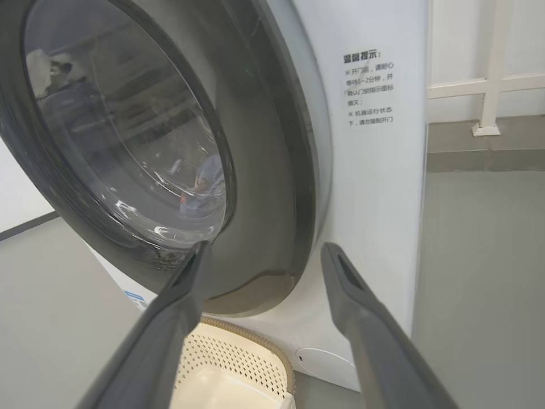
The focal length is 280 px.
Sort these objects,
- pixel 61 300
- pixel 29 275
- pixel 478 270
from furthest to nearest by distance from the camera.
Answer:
pixel 29 275, pixel 61 300, pixel 478 270

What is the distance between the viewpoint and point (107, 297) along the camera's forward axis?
0.754 m

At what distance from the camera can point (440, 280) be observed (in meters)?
0.561

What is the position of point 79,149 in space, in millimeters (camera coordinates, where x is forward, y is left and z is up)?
(377, 277, 79)

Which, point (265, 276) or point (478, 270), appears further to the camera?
point (478, 270)

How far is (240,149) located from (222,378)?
47.8cm

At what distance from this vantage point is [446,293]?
53.5 centimetres

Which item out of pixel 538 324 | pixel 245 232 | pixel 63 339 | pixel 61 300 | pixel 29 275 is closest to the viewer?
pixel 245 232

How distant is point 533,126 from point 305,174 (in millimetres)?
982

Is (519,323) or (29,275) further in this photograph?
(29,275)

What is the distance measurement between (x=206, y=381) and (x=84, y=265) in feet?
2.198

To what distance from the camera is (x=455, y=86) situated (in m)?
0.783

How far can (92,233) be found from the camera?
1.331 feet

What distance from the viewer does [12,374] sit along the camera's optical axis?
0.601m

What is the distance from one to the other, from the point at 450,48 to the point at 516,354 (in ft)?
2.462

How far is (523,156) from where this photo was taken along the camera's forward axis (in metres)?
0.738

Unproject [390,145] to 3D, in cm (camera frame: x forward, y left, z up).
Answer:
(18.7, -7.8, 3.9)

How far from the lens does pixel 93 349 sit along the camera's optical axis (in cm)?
62.2

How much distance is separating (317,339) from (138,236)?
0.284 metres

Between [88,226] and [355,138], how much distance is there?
40.5 centimetres

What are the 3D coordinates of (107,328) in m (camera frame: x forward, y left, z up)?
(0.667, 0.416, -0.312)

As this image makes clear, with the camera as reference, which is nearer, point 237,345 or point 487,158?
point 237,345

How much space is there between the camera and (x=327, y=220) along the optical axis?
244 mm
